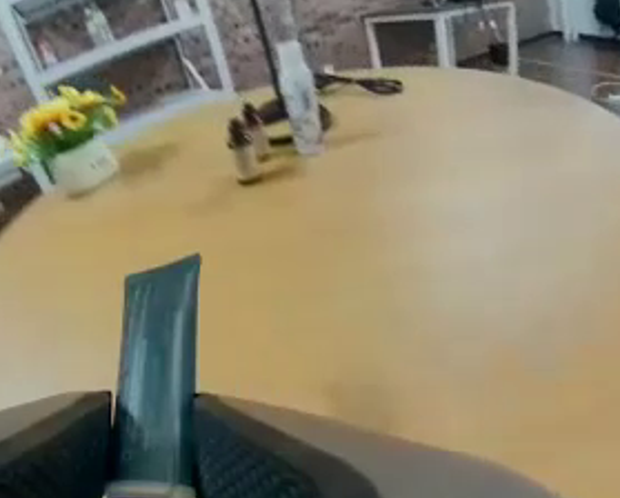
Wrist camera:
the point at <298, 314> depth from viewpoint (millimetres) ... 253
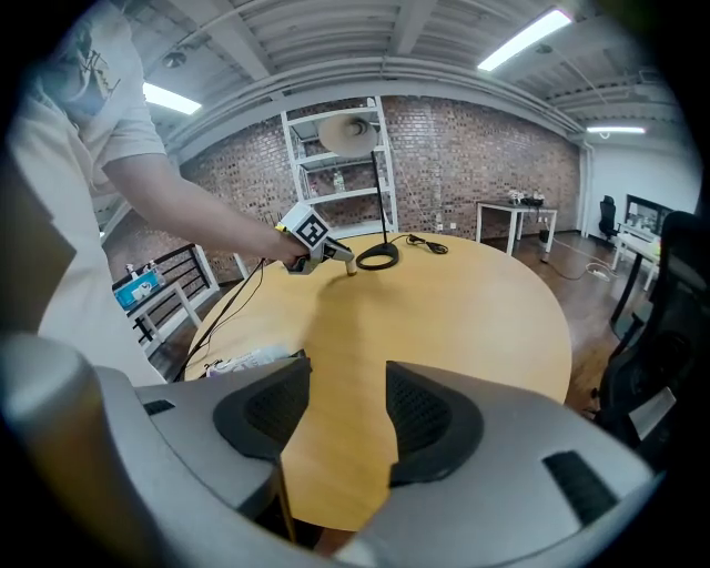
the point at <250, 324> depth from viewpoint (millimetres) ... 362
